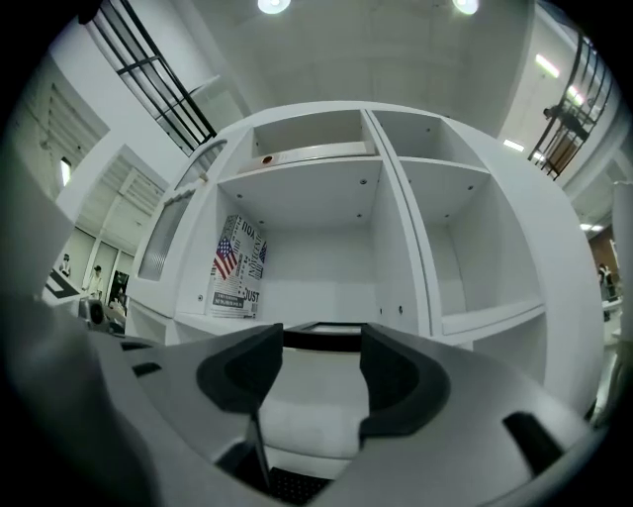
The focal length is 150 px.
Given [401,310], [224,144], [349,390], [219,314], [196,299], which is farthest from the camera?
[224,144]

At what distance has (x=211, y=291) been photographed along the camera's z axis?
0.928ft

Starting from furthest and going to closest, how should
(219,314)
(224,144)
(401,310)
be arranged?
1. (224,144)
2. (219,314)
3. (401,310)

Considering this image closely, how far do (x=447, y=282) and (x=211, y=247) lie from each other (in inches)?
25.80

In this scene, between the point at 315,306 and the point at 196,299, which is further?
the point at 315,306

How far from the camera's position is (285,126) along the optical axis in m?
0.44

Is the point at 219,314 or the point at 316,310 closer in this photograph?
the point at 219,314

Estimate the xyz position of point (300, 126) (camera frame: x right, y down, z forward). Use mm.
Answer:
(-70, -462, 445)

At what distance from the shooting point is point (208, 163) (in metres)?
0.37

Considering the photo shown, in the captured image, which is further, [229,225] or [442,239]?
[442,239]

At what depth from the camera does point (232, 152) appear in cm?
35.9

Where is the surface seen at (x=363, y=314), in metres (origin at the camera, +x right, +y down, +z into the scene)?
(0.119, 0.166, 0.380)

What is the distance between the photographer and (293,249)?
19.06 inches

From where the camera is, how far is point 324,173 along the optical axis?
0.30 meters

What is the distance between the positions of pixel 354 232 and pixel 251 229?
0.32 metres

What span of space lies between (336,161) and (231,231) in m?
0.29

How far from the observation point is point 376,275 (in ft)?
1.27

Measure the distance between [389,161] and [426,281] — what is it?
0.757 ft

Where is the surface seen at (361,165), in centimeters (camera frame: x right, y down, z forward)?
(8.6, -17.8, 27.3)

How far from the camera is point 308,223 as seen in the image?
0.48m

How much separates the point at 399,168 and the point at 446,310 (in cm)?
40.8

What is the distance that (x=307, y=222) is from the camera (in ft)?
1.54

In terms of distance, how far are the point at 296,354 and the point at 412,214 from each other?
1.505 ft
